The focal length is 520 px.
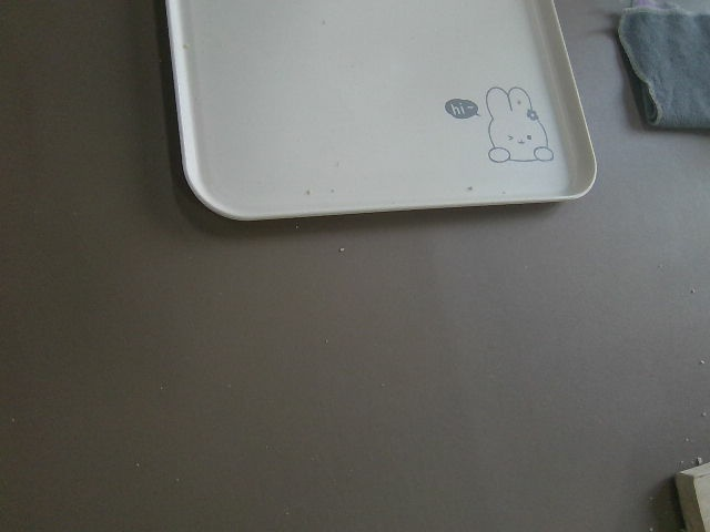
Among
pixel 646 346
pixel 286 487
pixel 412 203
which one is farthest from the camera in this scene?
pixel 646 346

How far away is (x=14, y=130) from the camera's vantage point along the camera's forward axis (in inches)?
11.21

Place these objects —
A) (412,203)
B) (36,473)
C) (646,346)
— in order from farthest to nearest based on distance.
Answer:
(646,346) → (412,203) → (36,473)

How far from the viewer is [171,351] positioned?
28.6cm

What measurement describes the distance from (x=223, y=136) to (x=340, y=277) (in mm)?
114

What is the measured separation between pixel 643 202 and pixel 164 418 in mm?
399

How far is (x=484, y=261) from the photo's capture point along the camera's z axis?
36.6 cm

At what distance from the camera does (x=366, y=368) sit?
1.049 ft

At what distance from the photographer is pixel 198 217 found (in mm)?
307

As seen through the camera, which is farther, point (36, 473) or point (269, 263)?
point (269, 263)

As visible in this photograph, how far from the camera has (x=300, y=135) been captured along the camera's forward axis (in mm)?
339

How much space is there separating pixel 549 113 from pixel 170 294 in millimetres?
320

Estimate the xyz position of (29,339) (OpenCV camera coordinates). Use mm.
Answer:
(-168, 36, 265)

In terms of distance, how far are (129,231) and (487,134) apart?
0.854ft

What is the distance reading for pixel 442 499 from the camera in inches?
12.46

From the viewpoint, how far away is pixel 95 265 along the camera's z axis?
0.928 feet

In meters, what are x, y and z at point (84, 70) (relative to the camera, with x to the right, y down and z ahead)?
(-0.160, -0.118, 0.304)

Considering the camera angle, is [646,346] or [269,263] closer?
[269,263]

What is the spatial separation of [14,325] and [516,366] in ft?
0.99

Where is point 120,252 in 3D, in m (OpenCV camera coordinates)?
(-0.131, -0.009, 0.289)

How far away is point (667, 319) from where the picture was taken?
0.41m

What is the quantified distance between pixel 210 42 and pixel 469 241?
21.8 centimetres

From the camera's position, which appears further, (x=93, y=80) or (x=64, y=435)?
(x=93, y=80)
